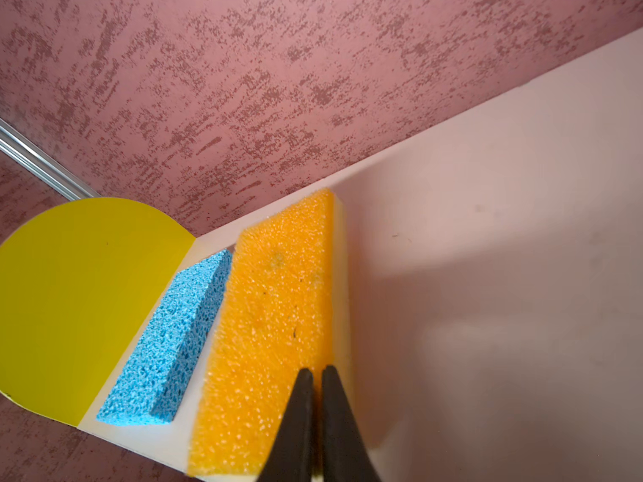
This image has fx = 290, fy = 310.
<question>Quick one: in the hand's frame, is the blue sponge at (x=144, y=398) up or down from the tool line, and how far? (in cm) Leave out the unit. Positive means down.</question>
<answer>8.3</answer>
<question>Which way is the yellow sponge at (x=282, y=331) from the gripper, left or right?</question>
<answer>left</answer>
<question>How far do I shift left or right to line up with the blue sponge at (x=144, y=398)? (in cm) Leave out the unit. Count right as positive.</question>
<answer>-10.2</answer>
